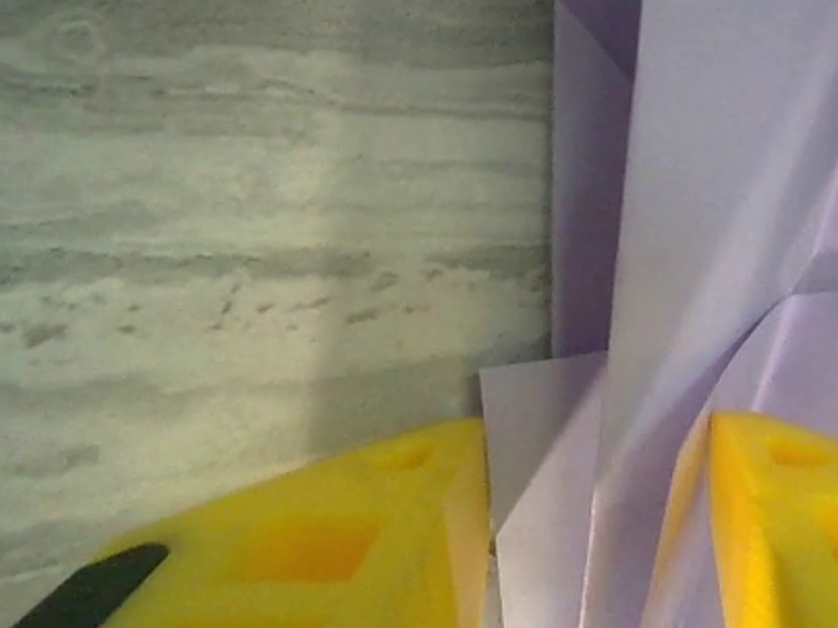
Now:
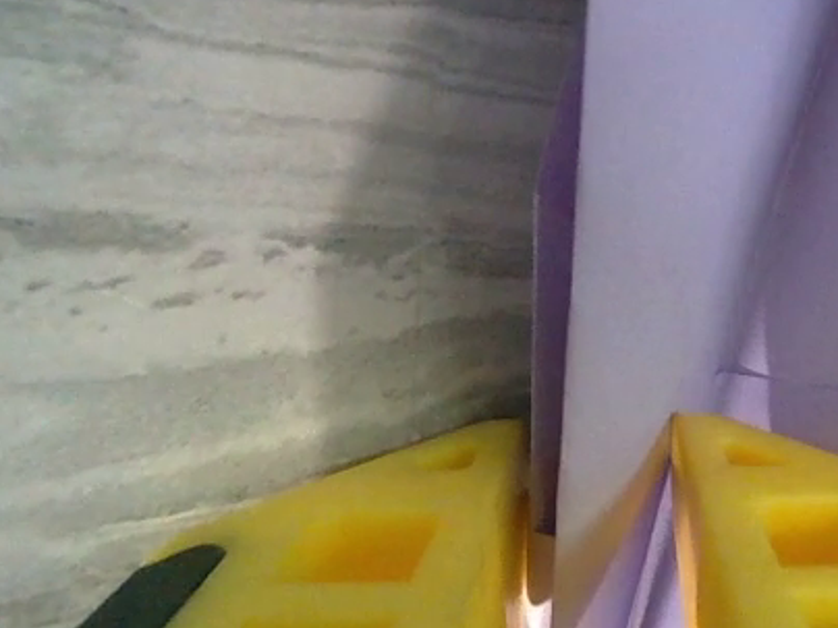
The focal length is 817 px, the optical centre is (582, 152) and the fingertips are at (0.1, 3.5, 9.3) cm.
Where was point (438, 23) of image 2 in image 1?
[548, 74]
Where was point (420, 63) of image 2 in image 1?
[537, 108]
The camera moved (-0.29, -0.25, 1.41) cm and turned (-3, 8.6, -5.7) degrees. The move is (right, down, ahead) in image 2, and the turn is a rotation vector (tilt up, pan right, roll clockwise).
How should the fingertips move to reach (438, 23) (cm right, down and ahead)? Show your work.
Match in image 1: (548, 74)
Lens distortion: small
Corrected for the turn = (548, 74) rotated by (3, -8.6, 5.7) degrees = (433, 20)
Parallax in x = 433 - 438 = -5 px, too small to triangulate
Depth by eye ≈ 7.3 cm
Right of the camera = (x - centre x) · depth / focal length = (438 - 582) · 7.3 / 817 = -1.3 cm
Down from the camera = (y - centre y) · depth / focal length = (23 - 152) · 7.3 / 817 = -1.2 cm
From the fingertips = (right, down, depth) - fingertips = (-1.3, -1.2, 7.3) - (0.1, 3.5, 9.3) = (-1.4, -4.7, -2.0) cm
Would closing now pinch that exact spot? no
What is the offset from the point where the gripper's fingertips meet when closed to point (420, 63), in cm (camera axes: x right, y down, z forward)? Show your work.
Match in image 1: (537, 108)
Lens distortion: small, but the point shifts too little to triangulate reliably
Depth by eye ≈ 7.3 cm
Right of the camera = (x - centre x) · depth / focal length = (420 - 582) · 7.3 / 817 = -1.4 cm
Down from the camera = (y - centre y) · depth / focal length = (63 - 152) · 7.3 / 817 = -0.8 cm
From the fingertips = (right, down, depth) - fingertips = (-1.4, -0.8, 7.3) - (0.1, 3.5, 9.3) = (-1.5, -4.3, -2.0) cm
Would closing now pinch that exact spot? no
